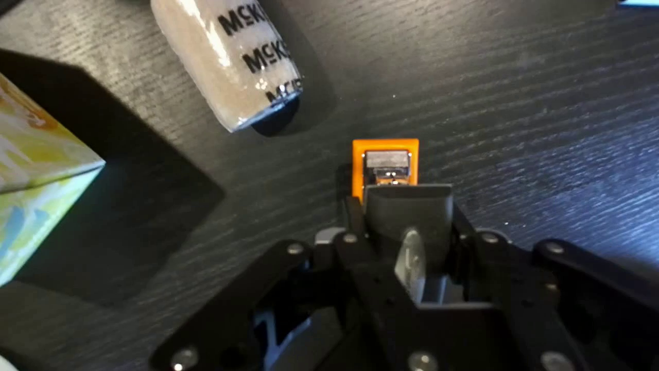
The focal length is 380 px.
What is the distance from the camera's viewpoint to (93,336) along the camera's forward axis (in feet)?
0.88

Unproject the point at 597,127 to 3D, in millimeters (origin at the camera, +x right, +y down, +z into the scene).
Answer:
(172, -38, 245)

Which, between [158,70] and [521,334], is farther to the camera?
[158,70]

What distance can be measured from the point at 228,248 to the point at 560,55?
0.813 ft

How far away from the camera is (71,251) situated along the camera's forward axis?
257 millimetres

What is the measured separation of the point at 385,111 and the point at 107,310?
23.5 cm

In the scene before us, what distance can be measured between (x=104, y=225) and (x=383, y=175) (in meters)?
0.19

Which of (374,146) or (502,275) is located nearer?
(502,275)

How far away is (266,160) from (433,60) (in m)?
0.12

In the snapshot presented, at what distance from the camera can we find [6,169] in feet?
0.57

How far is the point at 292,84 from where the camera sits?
0.20 metres

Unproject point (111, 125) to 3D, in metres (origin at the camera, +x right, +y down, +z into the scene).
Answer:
(-0.141, -0.039, 0.242)

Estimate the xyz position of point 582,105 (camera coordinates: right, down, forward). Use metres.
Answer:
(0.160, -0.052, 0.242)

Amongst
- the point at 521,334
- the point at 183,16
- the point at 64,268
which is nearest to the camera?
the point at 521,334

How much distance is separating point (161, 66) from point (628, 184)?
1.026ft

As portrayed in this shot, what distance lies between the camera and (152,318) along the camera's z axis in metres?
0.27

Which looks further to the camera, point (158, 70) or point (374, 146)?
point (158, 70)

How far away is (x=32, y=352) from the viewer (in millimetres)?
269

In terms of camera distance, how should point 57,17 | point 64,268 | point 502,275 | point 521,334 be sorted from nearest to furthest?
point 521,334 → point 502,275 → point 57,17 → point 64,268

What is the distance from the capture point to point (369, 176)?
0.20 meters

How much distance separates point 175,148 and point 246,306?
0.591 ft

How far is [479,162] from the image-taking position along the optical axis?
0.25 metres

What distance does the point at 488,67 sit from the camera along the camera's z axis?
9.35 inches
